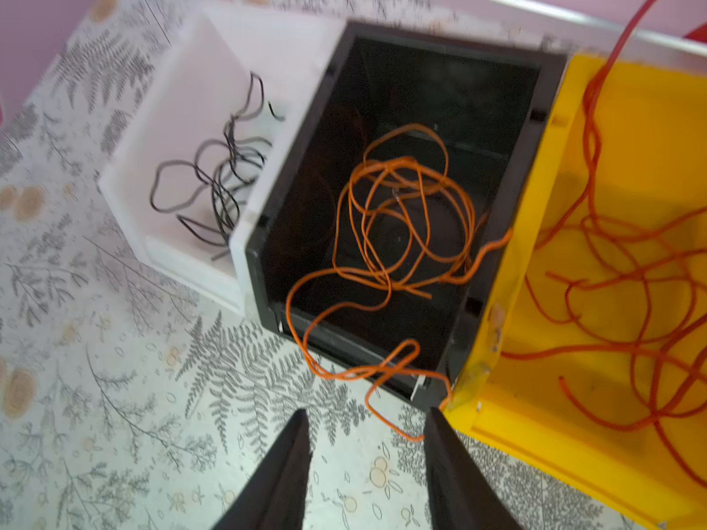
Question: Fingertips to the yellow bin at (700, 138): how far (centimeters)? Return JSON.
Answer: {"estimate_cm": 19.3}

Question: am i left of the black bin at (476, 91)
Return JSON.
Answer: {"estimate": true}

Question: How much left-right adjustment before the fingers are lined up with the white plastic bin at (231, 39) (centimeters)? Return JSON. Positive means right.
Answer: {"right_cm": -9.8}

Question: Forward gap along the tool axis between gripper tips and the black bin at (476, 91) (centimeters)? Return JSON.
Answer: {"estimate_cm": 13.0}

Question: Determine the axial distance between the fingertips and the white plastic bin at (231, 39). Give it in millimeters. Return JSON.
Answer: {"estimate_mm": 208}

